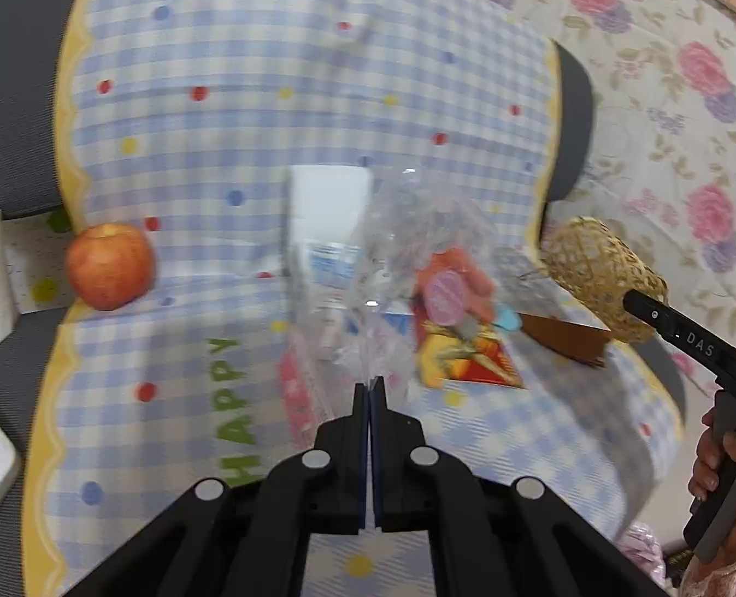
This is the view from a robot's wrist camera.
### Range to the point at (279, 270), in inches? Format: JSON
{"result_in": 12.4}

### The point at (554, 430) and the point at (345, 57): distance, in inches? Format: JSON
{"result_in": 13.8}

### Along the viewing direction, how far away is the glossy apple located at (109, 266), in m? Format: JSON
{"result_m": 0.198}

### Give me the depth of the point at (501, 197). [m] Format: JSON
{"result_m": 0.409}

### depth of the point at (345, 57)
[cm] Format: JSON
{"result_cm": 24.2}

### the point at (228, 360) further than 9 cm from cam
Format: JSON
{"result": true}

